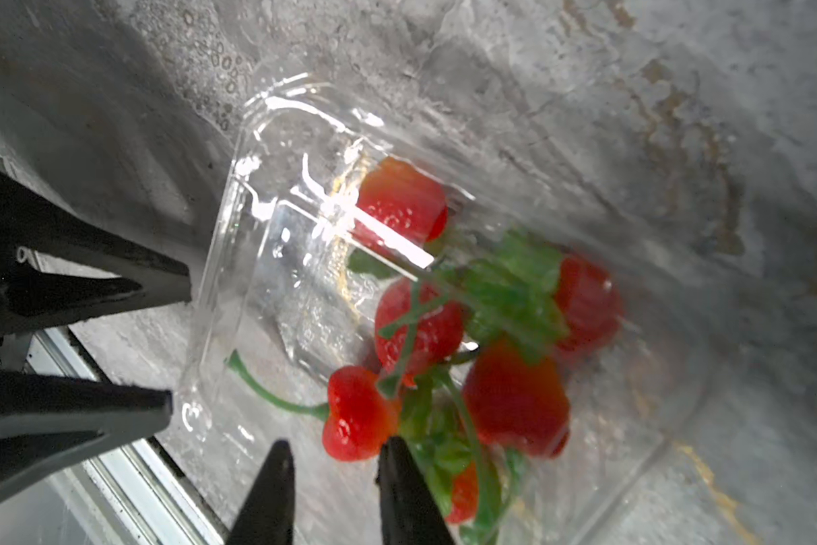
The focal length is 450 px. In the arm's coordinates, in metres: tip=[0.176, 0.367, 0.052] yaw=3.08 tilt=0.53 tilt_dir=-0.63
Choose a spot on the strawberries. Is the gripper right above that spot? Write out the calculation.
Strawberries: at (517, 394)
Spot straight below the gripper: (396, 397)
Gap right in the image ≈ 0.030 m
Gap up in the image ≈ 0.010 m
Image right, in the arm's axes = (cos(yaw), sin(yaw)) = (cos(3.08), sin(3.08)) = (-0.998, 0.062)
Image up, in the arm's axes = (-sin(yaw), cos(yaw)) = (-0.062, -0.998)
Move = gap right × image right + gap up × image up = 0.030 × (-0.998, 0.062) + 0.010 × (-0.062, -0.998) = (-0.031, -0.008) m
New position = tip + move = (0.176, 0.367) + (-0.031, -0.008) = (0.145, 0.359) m
Length of the move = √((-0.031)² + (-0.008)²) = 0.032 m
Lined up (within 0.02 m)? 0.032 ≥ 0.02, so no
